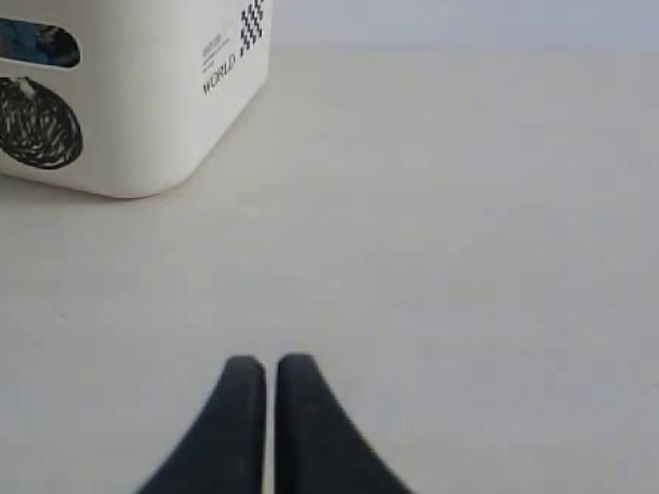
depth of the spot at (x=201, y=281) Around 0.403 meters.
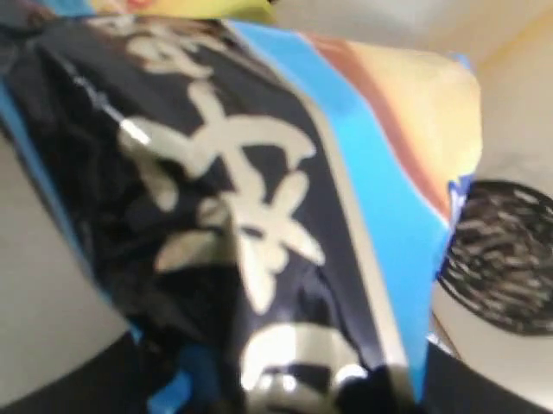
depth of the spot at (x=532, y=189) Around 0.153 meters.
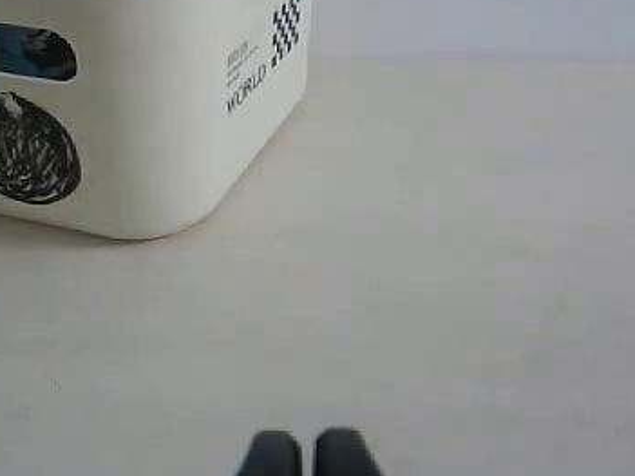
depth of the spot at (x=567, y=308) Around 0.425 meters.
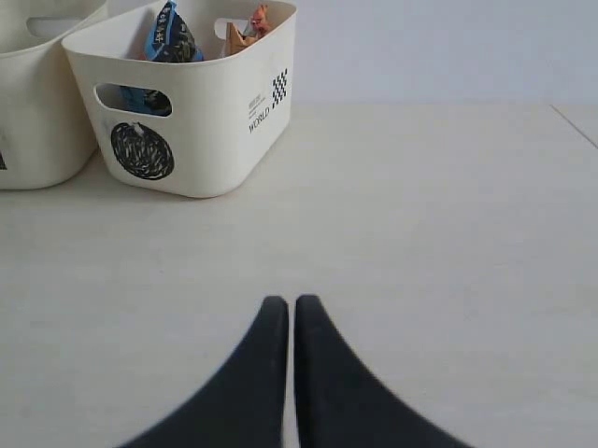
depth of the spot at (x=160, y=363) Around 0.312 meters.
